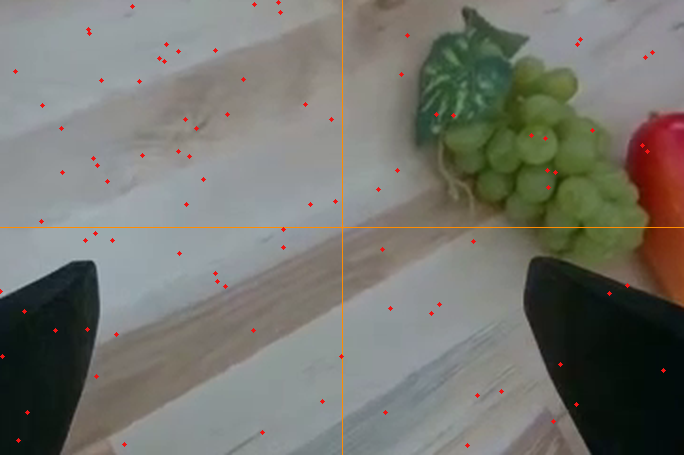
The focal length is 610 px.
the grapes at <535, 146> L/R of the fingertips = Right.
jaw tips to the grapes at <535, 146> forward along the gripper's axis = 17.3 cm.
